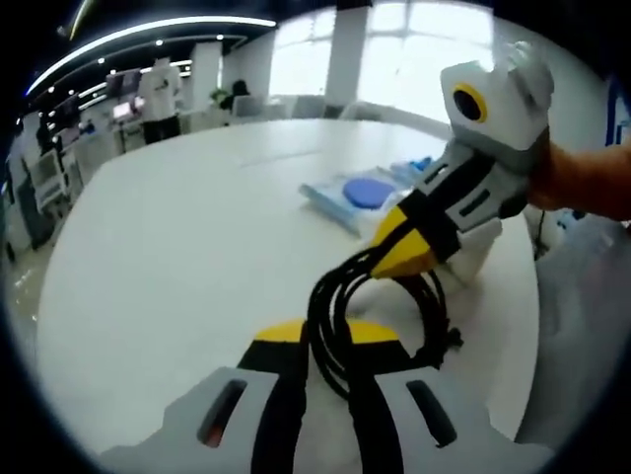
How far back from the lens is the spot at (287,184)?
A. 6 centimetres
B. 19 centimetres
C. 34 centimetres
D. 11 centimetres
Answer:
C
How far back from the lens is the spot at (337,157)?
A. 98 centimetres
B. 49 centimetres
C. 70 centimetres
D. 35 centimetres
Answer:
B
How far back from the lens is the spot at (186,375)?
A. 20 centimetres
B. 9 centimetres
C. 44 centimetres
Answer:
B
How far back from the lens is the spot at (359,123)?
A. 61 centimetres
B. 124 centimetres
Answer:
B
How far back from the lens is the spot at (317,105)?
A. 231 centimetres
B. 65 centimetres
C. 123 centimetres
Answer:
A
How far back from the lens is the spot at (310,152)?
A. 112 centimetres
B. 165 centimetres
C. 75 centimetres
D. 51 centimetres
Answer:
D
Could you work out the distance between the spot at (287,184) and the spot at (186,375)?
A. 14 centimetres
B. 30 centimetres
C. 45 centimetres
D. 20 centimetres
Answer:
B
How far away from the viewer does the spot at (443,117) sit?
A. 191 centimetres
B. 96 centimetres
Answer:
A
